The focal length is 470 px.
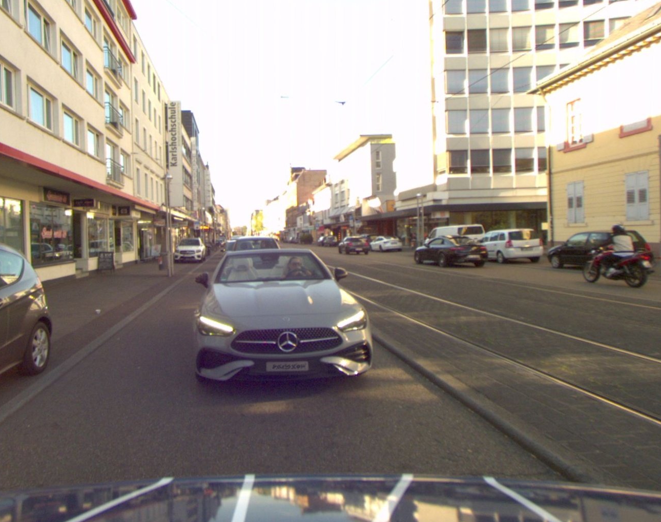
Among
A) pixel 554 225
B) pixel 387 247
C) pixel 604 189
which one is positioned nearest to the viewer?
pixel 604 189

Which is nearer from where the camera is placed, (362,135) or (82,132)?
(82,132)

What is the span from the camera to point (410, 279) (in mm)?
16204

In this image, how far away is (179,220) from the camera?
36.7m

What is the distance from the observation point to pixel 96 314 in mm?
9884

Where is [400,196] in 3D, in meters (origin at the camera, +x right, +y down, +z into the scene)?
(6.57, -6.66, 49.22)

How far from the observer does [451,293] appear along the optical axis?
1256cm

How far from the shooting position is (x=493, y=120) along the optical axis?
39.6 meters

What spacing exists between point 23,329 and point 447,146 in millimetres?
37927

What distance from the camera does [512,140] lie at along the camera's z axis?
3978 cm

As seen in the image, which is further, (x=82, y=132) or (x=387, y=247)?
(x=387, y=247)

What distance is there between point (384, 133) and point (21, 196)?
55.3m

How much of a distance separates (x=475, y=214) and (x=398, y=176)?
815 centimetres

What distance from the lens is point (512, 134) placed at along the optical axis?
3974 centimetres

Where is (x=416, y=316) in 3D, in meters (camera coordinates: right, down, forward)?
(1.51, 1.03, 9.30)

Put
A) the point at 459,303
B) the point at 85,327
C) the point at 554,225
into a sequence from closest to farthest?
the point at 85,327, the point at 459,303, the point at 554,225

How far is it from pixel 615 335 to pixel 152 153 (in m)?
33.7

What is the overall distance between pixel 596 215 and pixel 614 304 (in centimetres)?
1503

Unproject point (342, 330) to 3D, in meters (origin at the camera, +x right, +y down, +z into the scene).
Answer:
(0.06, 0.66, 4.62)

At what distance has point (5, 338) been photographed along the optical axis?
421 cm

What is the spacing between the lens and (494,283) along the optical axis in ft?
48.9

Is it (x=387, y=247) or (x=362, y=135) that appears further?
(x=362, y=135)

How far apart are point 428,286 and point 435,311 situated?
4.32 meters
